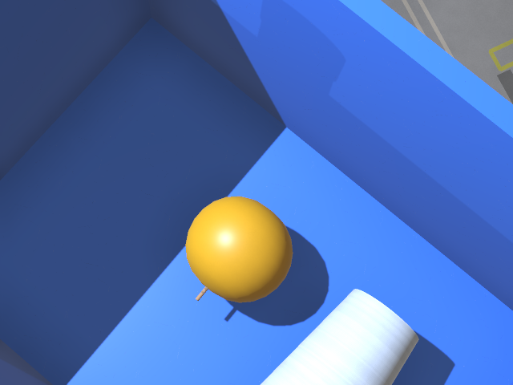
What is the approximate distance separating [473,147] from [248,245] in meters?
0.156

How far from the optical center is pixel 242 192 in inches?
22.31

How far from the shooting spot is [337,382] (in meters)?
0.479

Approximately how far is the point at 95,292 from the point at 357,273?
0.178m

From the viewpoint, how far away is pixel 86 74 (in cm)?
55.8

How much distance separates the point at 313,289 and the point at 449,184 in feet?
0.467

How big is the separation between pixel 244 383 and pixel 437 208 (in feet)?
0.563

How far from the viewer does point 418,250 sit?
566 millimetres

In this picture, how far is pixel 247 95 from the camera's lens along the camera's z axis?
580mm

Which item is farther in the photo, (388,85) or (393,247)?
(393,247)

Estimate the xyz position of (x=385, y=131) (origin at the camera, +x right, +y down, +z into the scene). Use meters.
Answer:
(0.072, -0.034, 0.454)

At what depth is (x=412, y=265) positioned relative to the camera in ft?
1.850

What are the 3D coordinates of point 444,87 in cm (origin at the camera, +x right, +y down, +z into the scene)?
(8.4, -4.7, 36.3)

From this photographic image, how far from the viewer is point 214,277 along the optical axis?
498 mm

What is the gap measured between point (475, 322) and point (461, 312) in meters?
0.012

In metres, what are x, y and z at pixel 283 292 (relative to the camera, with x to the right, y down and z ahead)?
(0.018, 0.068, 0.555)

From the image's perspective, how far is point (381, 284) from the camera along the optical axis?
560 millimetres

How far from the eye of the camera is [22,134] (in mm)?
533

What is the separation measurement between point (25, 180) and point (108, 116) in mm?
72

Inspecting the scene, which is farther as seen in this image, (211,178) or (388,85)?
(211,178)
